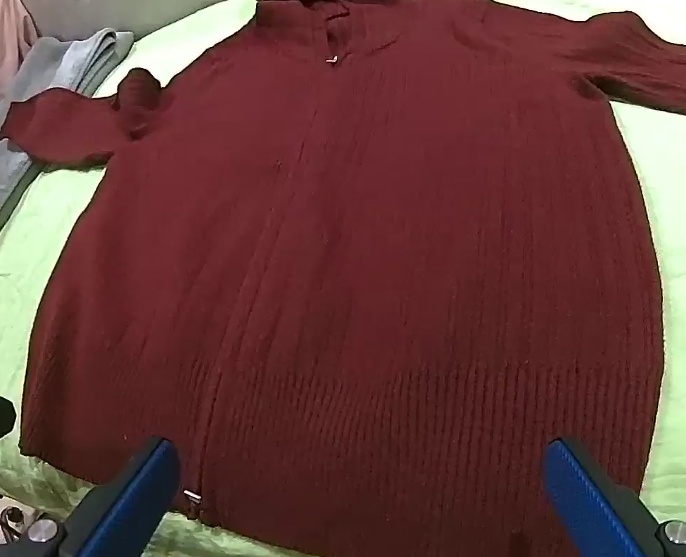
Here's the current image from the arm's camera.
In this image, the depth of point (268,258) is roughly 0.259 m.
Given point (396,267) and point (346,512), the farther one from the lens is point (396,267).
The z-distance from the camera to point (399,394) is 0.179 m.
The distance from the camera to point (31,476) comes out to 0.218 m.
Point (235,426) lies at roughly 0.198 m from the camera.
The distance from the camera to point (279,184) is 0.301 m.
Point (235,426) and point (396,267) are 0.115 m apart.
